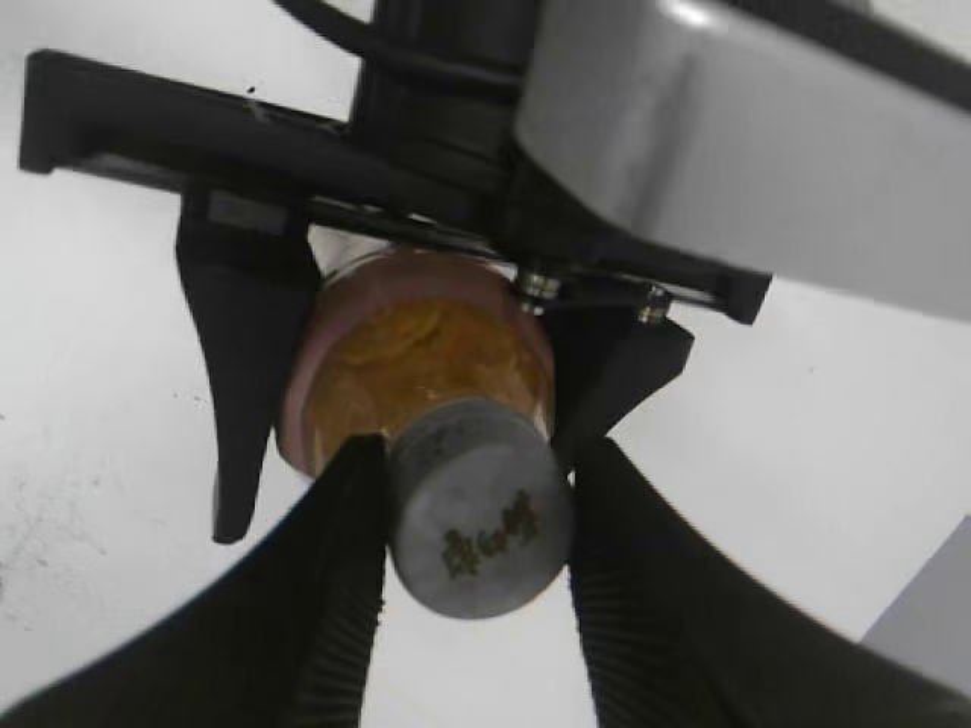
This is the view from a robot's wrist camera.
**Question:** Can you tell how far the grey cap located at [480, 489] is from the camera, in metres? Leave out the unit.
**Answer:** 0.102

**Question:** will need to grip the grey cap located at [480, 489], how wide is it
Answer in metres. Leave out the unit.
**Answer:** 0.025

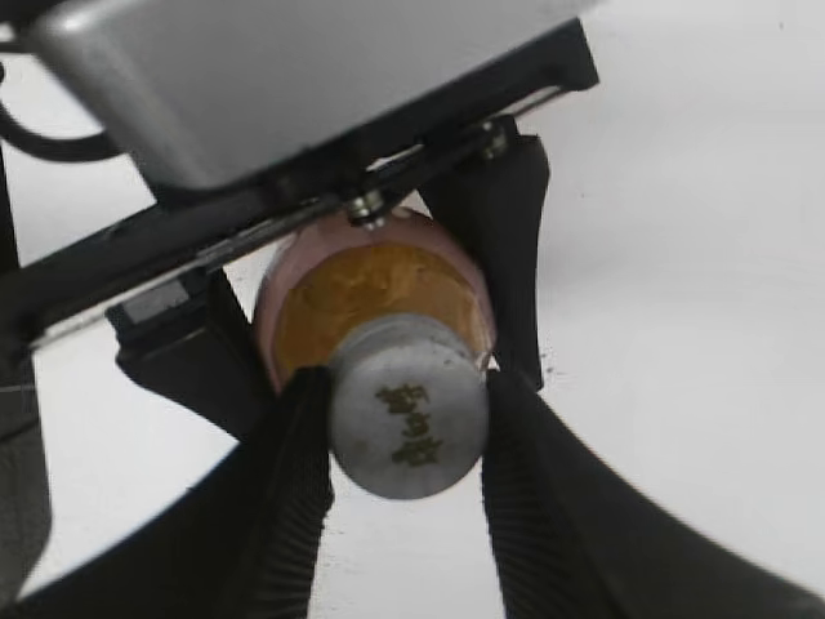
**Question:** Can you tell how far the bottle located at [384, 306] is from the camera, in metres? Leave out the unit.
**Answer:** 0.128

